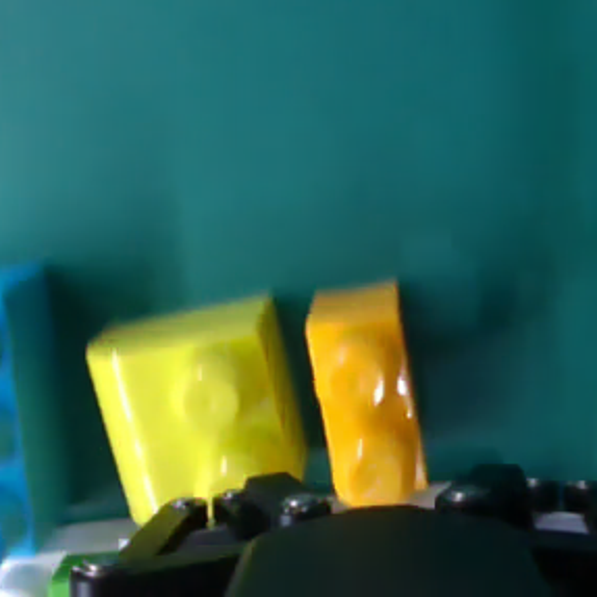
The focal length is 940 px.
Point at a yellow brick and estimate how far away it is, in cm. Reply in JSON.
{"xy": [198, 400], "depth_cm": 29.5}
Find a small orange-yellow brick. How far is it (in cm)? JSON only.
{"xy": [358, 392], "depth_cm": 29.5}
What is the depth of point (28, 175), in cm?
34.0
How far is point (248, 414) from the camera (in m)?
0.306
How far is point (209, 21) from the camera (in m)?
0.328
